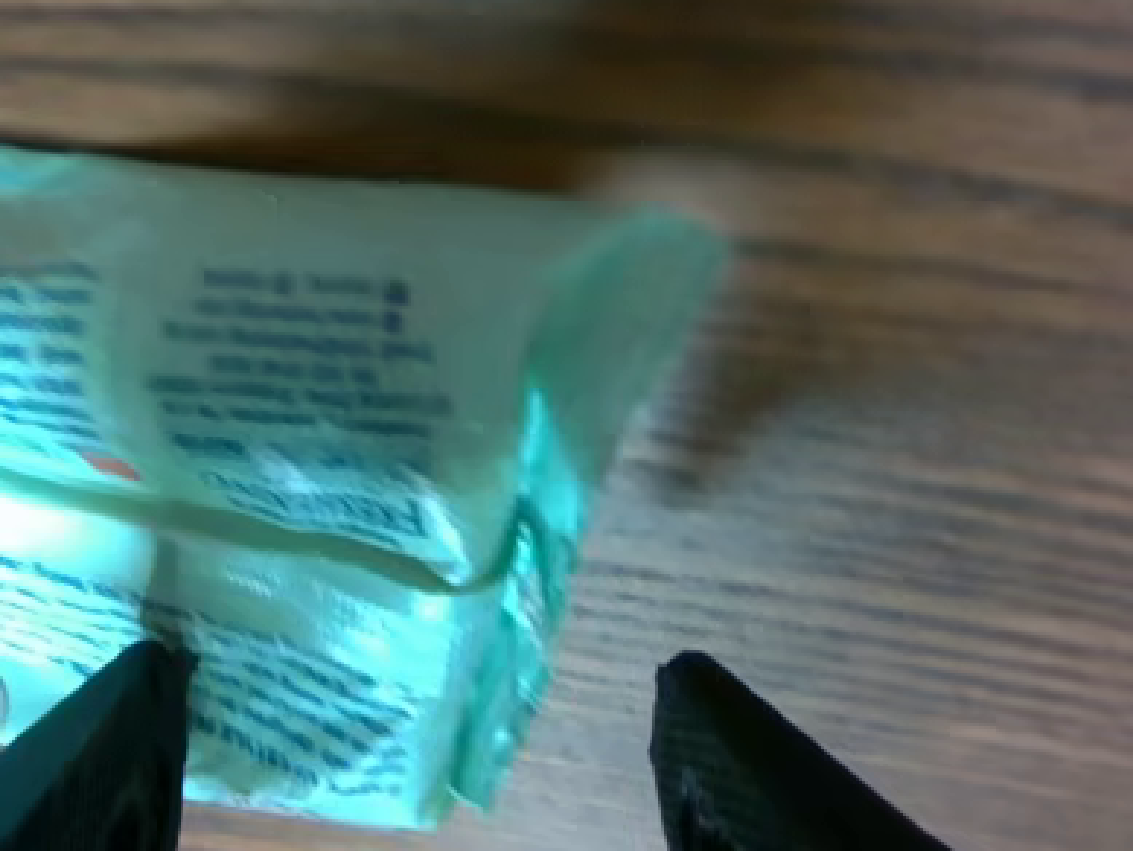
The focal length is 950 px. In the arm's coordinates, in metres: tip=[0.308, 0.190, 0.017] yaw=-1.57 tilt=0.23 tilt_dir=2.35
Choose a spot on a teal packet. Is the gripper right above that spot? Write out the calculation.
Teal packet: at (33, 409)
Going straight down, the gripper lands at: (426, 694)
Gap right in the image ≈ -0.035 m
Gap up in the image ≈ 0.031 m
Image right, in the arm's axes = (cos(yaw), sin(yaw)) = (cos(-1.57), sin(-1.57)) = (0.001, -1.000)
Image up, in the arm's axes = (-sin(yaw), cos(yaw)) = (1.000, 0.001)
Move = gap right × image right + gap up × image up = -0.035 × (0.001, -1.000) + 0.031 × (1.000, 0.001) = (0.031, 0.035) m
Goal = tip + move = (0.308, 0.190) + (0.031, 0.035) = (0.339, 0.225) m
Length of the move = √(0.031² + 0.035²) = 0.047 m
Lined up (within 0.02 m)? 0.047 ≥ 0.02, so no
